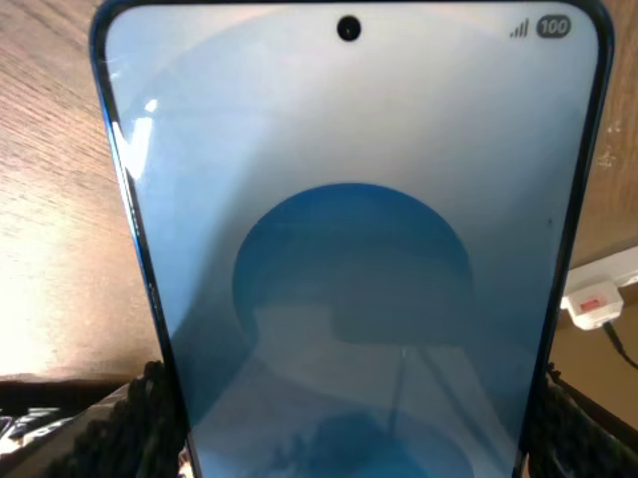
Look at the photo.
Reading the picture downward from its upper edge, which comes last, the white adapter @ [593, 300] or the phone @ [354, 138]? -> the white adapter
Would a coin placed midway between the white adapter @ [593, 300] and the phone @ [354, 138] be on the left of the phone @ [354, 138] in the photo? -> no
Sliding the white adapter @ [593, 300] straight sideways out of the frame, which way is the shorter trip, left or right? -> right
